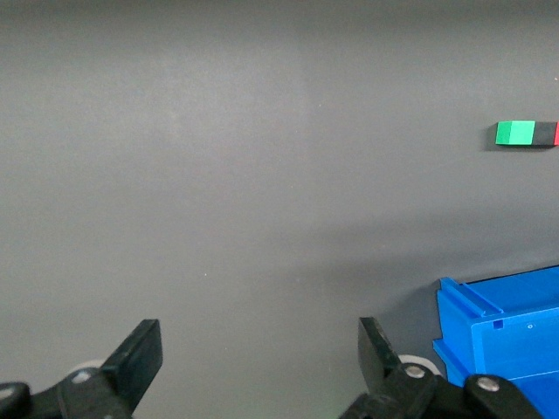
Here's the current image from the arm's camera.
Query: Work out how far the gripper fingertips are from the blue bin at 498,322. In mm, please. Use a full sentence.
Result: The blue bin at 498,322 sits 407 mm from the gripper's fingertips.
